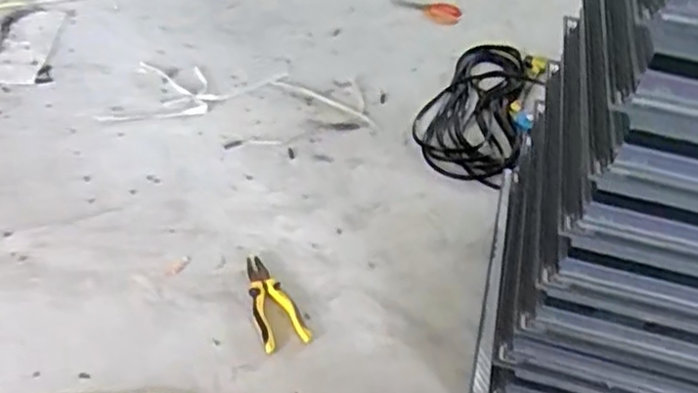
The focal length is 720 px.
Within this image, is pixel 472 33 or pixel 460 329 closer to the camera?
pixel 460 329

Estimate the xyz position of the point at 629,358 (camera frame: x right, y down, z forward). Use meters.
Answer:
(0.335, 0.194, 0.860)

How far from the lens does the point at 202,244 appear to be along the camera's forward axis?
47.72 inches

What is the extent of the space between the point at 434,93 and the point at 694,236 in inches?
40.02

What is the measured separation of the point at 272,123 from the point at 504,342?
77.6 centimetres

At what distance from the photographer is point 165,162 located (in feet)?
4.453

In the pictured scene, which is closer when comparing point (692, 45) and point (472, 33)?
point (692, 45)

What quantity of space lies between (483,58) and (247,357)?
1.085 meters

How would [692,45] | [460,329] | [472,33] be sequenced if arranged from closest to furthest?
[692,45] → [460,329] → [472,33]

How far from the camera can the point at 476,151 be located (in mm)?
1484

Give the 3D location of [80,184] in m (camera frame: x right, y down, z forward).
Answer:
(-0.475, -0.022, 1.272)

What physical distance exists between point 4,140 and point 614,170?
43.42 inches

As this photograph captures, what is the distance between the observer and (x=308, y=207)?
132.6cm

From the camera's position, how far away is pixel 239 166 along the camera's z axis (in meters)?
1.392

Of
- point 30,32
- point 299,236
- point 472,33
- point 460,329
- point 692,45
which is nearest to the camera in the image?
point 692,45

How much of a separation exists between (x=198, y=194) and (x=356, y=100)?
0.459 metres

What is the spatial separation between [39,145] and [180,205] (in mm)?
308

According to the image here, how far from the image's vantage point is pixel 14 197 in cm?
122.6

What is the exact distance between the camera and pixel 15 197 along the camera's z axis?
4.023 ft

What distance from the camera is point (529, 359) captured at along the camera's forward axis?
90.3 centimetres

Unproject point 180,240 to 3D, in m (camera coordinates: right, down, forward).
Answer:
(-0.285, 0.074, 1.214)

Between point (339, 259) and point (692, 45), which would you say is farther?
point (339, 259)

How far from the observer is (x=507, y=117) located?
1.597 m
